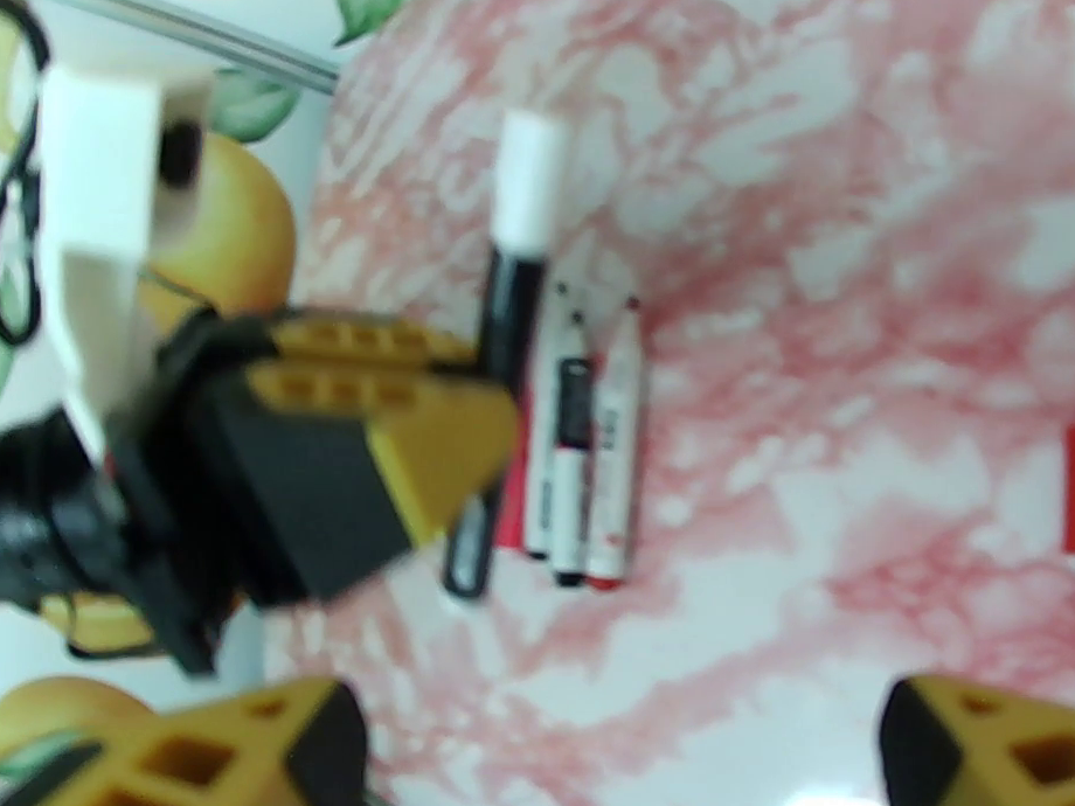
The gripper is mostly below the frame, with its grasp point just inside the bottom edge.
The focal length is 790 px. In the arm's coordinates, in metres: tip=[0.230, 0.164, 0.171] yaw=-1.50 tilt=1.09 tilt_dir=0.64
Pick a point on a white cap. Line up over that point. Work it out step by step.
White cap: at (536, 143)
Where the gripper would land: (1034, 641)
Gap right in the image ~ -0.042 m
Gap up in the image ~ 0.115 m
Image right, in the arm's axes = (cos(yaw), sin(yaw)) = (cos(-1.50), sin(-1.50)) = (0.071, -0.997)
Image up, in the arm's axes = (-sin(yaw), cos(yaw)) = (0.997, 0.071)
Move = gap right * image right + gap up * image up = -0.042 * (0.071, -0.997) + 0.115 * (0.997, 0.071) = (0.112, 0.050) m
Goal = tip + move = (0.230, 0.164) + (0.112, 0.050) = (0.342, 0.214) m
Length of the move = sqrt(0.112**2 + 0.050**2) = 0.123 m
Lined up to begin with (within 0.02 m)? 0.123 >= 0.02, so no
